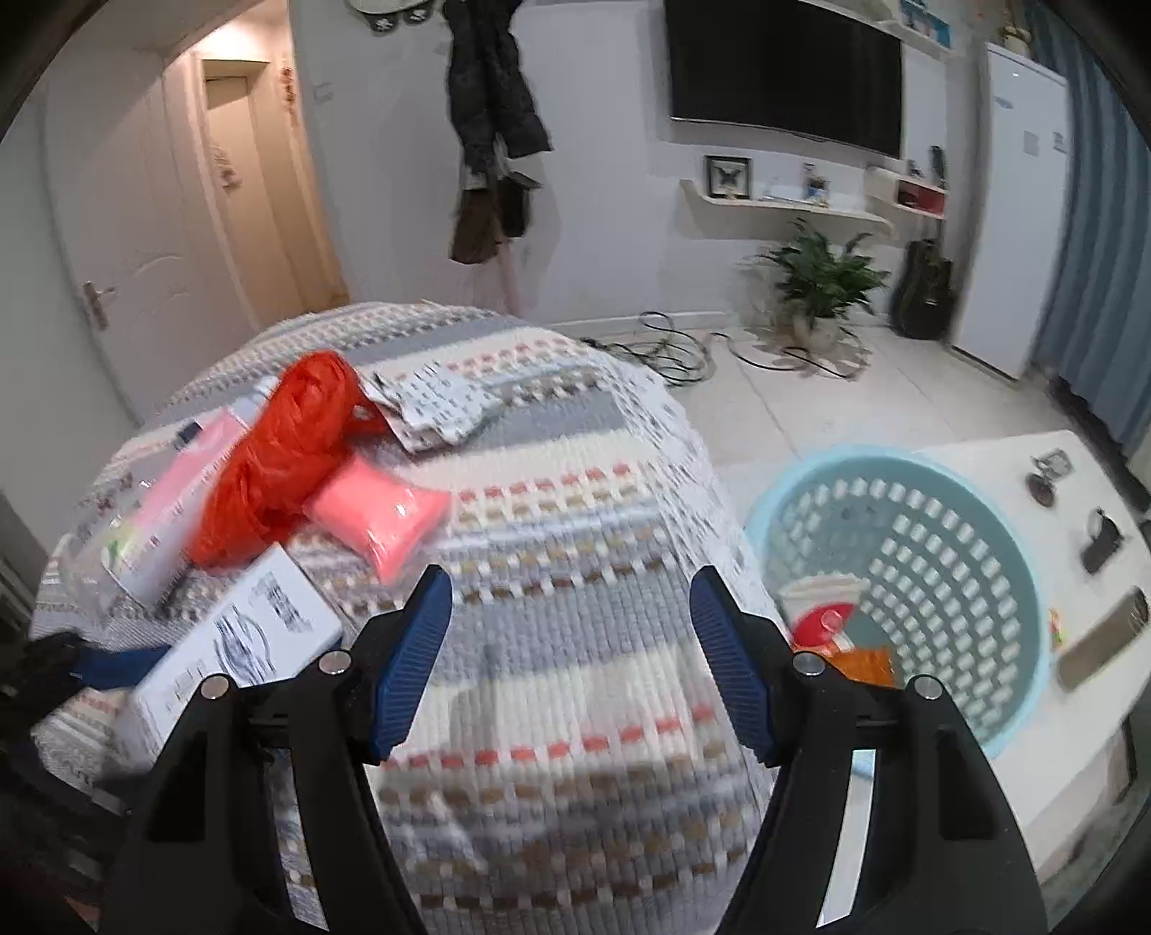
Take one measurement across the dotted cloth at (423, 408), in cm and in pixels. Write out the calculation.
Real span ≈ 6.8 cm
Edges: (382, 415), (498, 396)
Span in pixels = sqrt((498 - 382)^2 + (415 - 396)^2) = 118 px
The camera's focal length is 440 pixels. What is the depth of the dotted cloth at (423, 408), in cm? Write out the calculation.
Depth = focal length * real span / span in pixels = 440 * 6.8 / 118 = 25.4 cm
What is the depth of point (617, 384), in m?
0.264
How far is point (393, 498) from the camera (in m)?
0.188
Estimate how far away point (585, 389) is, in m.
0.262
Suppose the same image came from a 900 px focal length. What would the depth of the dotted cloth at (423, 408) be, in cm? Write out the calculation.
Depth = focal length * real span / span in pixels = 900 * 6.8 / 118 = 51.9 cm
